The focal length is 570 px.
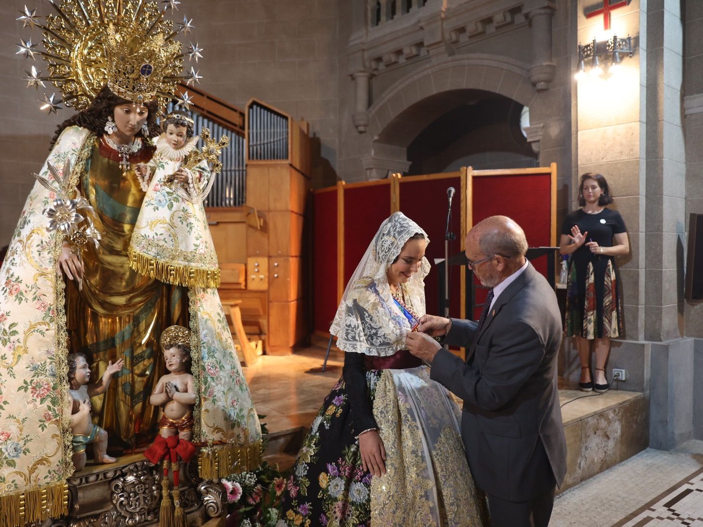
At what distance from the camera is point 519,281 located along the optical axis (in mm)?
1994

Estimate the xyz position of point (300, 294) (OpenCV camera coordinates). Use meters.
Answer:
(-0.63, 0.38, 7.10)

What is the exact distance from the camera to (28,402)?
2382 mm

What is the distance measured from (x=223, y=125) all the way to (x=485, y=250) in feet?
19.0

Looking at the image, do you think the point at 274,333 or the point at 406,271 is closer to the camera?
the point at 406,271

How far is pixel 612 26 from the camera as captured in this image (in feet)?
15.1

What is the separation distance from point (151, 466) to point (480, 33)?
5614mm

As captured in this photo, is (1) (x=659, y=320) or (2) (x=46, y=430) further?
(1) (x=659, y=320)

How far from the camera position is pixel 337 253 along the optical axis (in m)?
6.81

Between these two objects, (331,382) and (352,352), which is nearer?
(352,352)

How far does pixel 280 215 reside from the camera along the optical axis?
674 centimetres

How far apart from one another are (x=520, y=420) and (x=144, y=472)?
1713 millimetres

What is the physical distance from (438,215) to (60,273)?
12.7 feet

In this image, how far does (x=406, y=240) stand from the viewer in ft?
7.21

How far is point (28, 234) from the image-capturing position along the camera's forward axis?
254cm

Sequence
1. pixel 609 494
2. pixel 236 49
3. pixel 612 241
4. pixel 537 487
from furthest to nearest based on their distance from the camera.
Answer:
pixel 236 49 → pixel 612 241 → pixel 609 494 → pixel 537 487

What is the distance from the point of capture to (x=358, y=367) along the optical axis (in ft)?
7.33

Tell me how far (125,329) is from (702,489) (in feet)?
12.1

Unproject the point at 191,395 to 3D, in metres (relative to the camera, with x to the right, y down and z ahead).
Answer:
(-0.73, 0.61, 2.63)

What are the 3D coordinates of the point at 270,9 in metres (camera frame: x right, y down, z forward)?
(-1.12, -3.54, 7.98)

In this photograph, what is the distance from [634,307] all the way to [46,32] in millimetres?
4356

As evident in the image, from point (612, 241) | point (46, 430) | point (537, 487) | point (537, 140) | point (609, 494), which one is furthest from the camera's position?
point (537, 140)

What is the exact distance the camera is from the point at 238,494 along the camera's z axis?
276 centimetres
